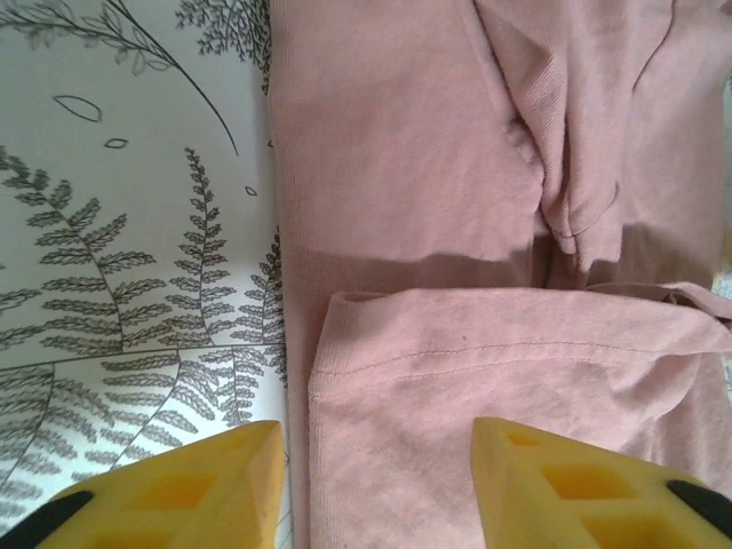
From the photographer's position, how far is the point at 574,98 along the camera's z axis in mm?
144

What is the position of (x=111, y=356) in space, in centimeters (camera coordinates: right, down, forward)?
(-5.9, 1.8, 10.1)

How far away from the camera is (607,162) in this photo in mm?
155

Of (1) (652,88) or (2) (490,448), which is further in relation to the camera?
(1) (652,88)

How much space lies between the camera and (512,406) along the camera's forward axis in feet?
0.488

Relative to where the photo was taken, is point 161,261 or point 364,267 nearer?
point 161,261

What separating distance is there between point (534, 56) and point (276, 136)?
8.7 cm

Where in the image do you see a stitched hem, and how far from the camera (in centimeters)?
[492,356], 14.0 centimeters

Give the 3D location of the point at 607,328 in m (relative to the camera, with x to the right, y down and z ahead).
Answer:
(0.084, 0.019, 0.157)

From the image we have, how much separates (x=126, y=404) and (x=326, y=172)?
0.077 metres

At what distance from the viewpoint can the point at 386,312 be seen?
12.1 cm

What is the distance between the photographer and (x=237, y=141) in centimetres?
11.0

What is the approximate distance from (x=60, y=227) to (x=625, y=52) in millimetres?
178

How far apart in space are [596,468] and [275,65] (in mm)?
112

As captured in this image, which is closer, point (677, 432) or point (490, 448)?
point (490, 448)

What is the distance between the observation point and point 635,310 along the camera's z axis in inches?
6.24

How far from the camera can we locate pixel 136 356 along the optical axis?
0.103m

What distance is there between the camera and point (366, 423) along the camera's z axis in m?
0.129
